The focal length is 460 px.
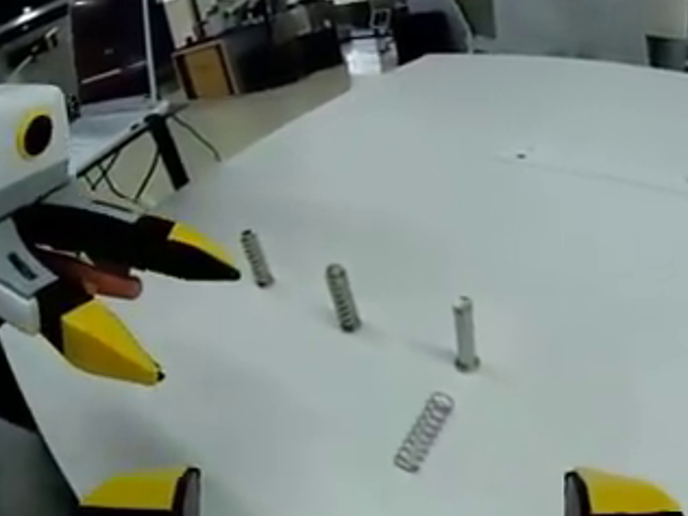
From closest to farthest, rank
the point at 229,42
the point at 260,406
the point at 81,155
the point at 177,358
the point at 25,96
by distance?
the point at 25,96 → the point at 260,406 → the point at 177,358 → the point at 81,155 → the point at 229,42

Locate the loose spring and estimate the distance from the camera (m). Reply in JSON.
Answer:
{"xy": [421, 432], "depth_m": 0.269}

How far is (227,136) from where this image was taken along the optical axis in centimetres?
361.9

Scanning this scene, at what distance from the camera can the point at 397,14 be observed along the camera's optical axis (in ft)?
14.91

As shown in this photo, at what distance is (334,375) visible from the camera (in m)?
0.33

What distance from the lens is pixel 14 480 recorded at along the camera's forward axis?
0.28 metres

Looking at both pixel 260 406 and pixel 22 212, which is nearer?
pixel 22 212

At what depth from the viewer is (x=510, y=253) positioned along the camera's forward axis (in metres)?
0.39

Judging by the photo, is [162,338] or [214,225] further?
[214,225]

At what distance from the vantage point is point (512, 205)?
45.9 centimetres

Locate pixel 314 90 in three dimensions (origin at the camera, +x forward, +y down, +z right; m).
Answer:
(4.251, -1.619, -0.296)

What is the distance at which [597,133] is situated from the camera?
1.850 ft

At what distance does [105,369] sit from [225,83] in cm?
528.0

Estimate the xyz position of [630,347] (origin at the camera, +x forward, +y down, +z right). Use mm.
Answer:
(275, 61, 200)

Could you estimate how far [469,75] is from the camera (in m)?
0.93

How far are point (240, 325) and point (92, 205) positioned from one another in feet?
0.62

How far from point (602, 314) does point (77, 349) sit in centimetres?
33.7

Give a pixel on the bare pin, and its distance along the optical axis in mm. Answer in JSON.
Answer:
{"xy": [464, 336], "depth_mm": 284}

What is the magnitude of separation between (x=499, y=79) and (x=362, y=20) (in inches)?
200.52
